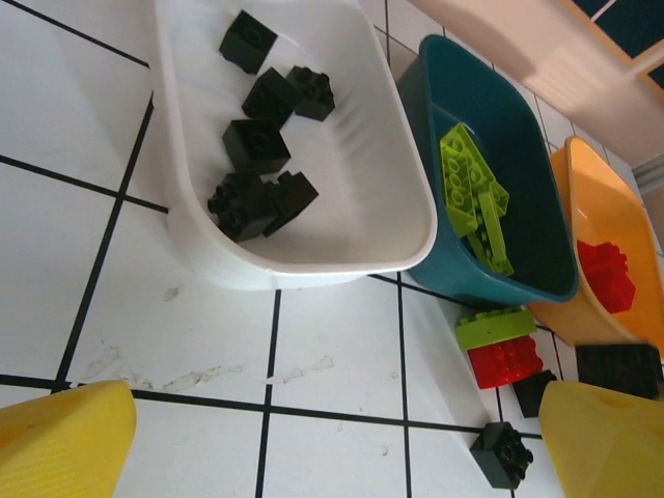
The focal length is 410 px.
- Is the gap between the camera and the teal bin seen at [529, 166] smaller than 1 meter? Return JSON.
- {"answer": true}
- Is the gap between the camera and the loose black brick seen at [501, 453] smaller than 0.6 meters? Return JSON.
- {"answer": true}
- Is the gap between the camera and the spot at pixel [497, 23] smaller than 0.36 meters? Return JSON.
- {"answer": false}
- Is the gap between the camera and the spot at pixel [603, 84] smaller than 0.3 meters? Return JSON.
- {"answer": false}
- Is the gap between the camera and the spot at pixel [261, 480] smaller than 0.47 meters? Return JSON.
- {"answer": true}
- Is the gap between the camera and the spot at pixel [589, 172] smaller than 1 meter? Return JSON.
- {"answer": true}
